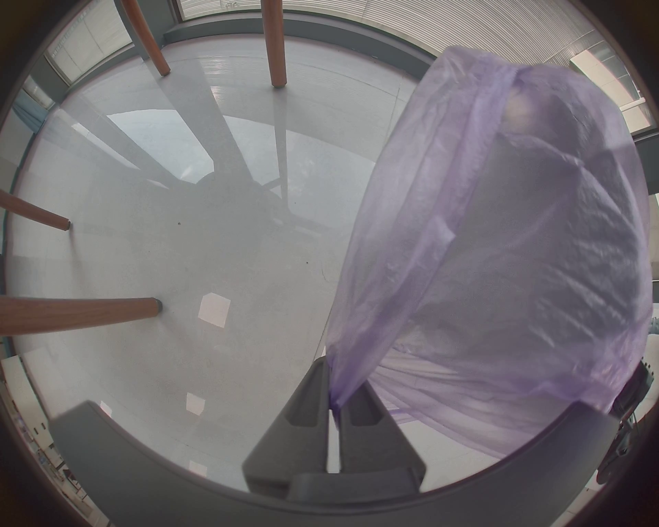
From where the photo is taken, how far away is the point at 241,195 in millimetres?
248

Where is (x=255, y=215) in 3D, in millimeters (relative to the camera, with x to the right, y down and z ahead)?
(-112, -72, 251)

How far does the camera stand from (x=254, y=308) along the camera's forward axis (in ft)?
0.816

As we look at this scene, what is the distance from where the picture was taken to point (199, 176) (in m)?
0.241

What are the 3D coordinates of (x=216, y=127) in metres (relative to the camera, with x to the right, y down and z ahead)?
(-0.206, -0.248, 0.241)

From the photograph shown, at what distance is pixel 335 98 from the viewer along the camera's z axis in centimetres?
27.0

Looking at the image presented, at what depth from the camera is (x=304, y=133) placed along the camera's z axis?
26.3 centimetres

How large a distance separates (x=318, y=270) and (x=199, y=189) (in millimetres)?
241

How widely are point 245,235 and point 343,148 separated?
217 mm

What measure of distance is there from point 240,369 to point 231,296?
11.9 centimetres

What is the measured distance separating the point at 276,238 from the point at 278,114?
234mm

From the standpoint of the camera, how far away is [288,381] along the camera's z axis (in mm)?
251

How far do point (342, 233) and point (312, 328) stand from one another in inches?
6.02

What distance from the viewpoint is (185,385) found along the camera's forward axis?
224mm

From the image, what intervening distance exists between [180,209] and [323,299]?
28.7cm

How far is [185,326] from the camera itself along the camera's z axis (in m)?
0.242

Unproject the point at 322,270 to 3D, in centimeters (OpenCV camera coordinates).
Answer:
(-1.1, 1.0, 26.5)

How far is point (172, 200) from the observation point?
0.797ft
